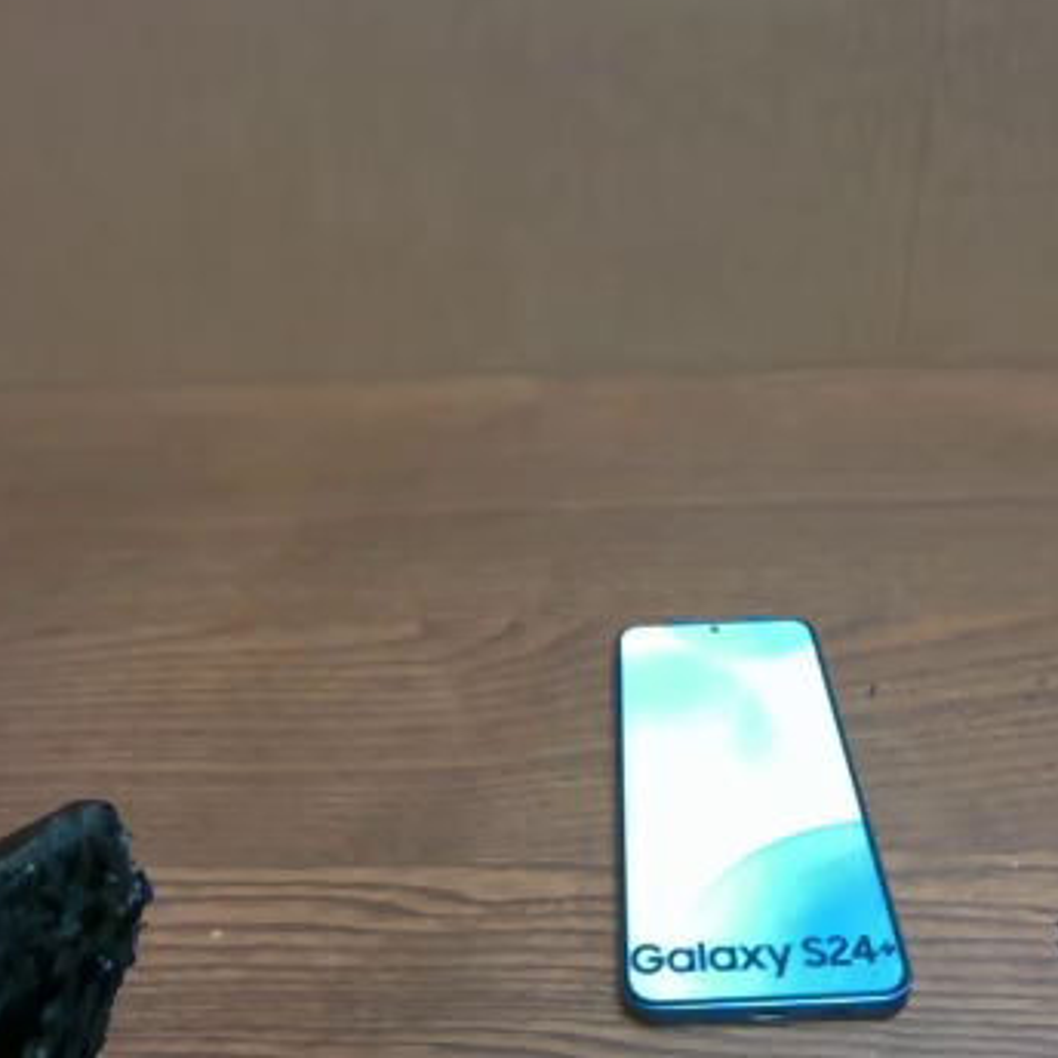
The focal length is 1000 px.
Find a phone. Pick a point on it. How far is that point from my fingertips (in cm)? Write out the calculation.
Where the fingertips would meet: at (617, 859), depth ≈ 9.5 cm
Phone: at (764, 939), depth ≈ 26.5 cm
Forward = object depth - fingertip depth = 26.5 - 9.5 = 17.0 cm
Right of the fingertips ≈ 3.7 cm
Down from the fingertips ≈ 8.2 cm
Straight-line distance = √(forward² + right² + down²) = √(17.0² + 3.7² + 8.2²) = 19.2 cm
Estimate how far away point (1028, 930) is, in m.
0.274
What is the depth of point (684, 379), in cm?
60.4
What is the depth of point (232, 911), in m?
0.286
